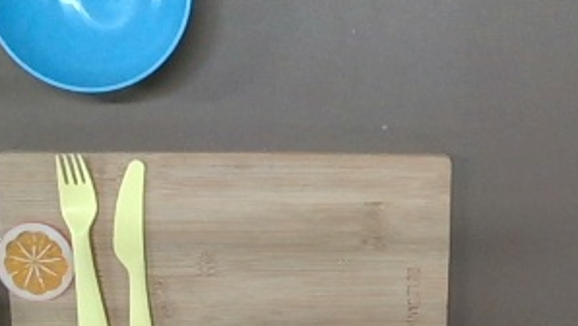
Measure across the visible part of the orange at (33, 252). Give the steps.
True span: about 5.6 cm
Edge pixels: (33, 224), (33, 299)
Span in the image = 299 - 224 = 75 px
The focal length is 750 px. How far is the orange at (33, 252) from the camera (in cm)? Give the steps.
Distance from the camera = focal length * true span / span in the image = 750 * 5.6 / 75 = 56.0 cm
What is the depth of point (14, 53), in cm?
49.2
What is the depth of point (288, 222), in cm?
55.3
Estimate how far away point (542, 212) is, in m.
0.58
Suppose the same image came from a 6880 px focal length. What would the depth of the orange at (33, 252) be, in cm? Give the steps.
Distance from the camera = focal length * true span / span in the image = 6880 * 5.6 / 75 = 513.7 cm
